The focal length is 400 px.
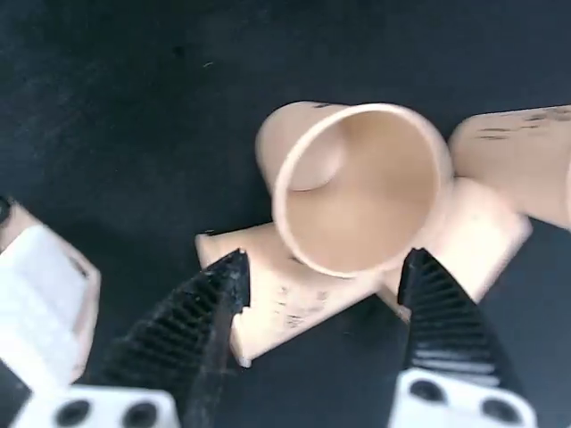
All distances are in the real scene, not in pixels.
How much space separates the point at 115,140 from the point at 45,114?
3.4cm

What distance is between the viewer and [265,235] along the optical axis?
214 mm

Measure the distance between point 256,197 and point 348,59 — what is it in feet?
0.316

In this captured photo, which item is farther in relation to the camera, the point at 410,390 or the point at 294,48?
the point at 294,48

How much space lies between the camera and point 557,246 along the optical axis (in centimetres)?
32.9

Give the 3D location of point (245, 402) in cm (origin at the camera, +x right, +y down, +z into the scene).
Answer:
(-2.5, 14.0, 29.3)

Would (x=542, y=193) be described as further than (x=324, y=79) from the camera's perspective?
No

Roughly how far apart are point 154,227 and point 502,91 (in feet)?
0.780

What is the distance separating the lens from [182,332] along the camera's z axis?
96 millimetres

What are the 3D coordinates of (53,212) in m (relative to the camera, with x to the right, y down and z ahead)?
(-0.120, 0.002, 0.216)

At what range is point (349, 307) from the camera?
29.0 cm

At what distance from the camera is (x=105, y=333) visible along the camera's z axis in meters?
0.248

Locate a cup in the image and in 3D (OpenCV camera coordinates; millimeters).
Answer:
(362, 188), at (45, -11, 224)

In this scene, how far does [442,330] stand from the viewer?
93 mm

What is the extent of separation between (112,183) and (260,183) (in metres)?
0.082

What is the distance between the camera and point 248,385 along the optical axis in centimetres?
28.9

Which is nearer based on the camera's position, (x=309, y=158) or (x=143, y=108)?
(x=143, y=108)

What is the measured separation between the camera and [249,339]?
0.192m
